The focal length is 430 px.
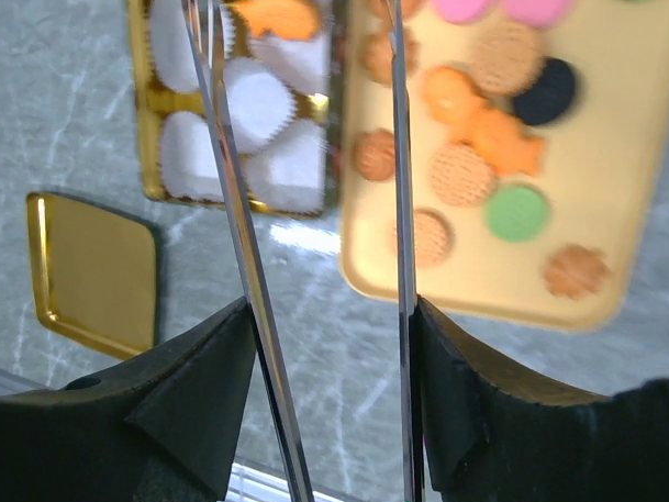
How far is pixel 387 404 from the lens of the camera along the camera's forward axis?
418mm

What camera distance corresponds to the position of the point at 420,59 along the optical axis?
0.32m

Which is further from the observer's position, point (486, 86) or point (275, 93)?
point (275, 93)

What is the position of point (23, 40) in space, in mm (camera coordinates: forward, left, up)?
(442, 313, 213)

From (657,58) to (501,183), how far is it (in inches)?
4.85

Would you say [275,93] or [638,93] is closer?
[638,93]

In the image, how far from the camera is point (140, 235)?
0.46 meters

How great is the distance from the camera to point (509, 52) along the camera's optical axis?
282mm

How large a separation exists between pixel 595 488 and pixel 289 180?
346 mm

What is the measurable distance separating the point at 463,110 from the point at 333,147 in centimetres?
9.9

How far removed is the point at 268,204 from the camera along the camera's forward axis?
385 millimetres

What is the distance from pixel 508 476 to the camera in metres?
0.06

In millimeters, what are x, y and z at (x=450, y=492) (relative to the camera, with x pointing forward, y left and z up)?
(88, -24, -50)

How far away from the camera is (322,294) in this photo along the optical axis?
408mm

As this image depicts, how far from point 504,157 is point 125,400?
0.30 metres

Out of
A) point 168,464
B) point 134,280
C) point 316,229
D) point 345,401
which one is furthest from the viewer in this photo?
point 134,280

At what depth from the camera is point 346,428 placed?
443 mm

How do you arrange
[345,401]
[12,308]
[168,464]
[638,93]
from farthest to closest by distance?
[12,308], [345,401], [638,93], [168,464]

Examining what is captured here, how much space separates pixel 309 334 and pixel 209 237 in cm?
13.8

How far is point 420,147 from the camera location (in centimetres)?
33.7

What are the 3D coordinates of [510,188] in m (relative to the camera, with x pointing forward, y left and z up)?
(0.318, -0.131, 0.047)

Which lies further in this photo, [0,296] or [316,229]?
[0,296]

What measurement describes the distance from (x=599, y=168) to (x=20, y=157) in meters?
0.57
